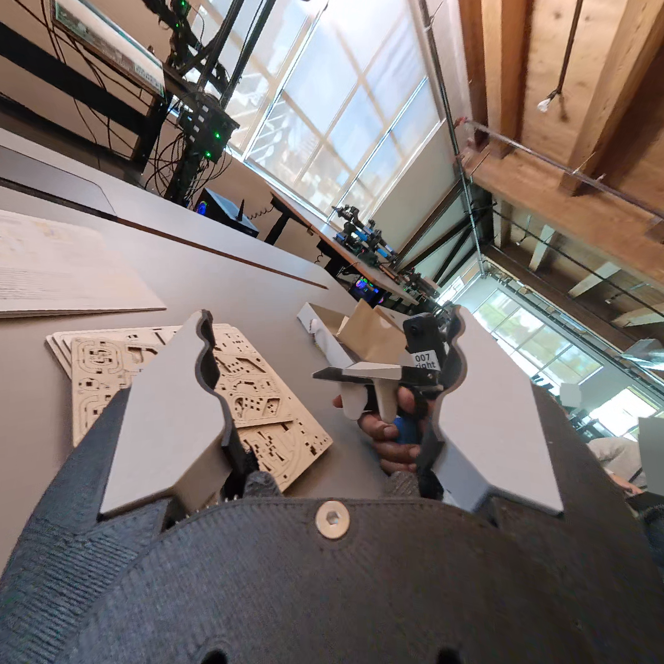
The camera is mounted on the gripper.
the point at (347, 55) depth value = 2.650 m
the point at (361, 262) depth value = 2.263 m
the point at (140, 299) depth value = 0.287 m
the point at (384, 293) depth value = 2.928 m
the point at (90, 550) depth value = 0.050 m
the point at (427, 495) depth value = 0.242 m
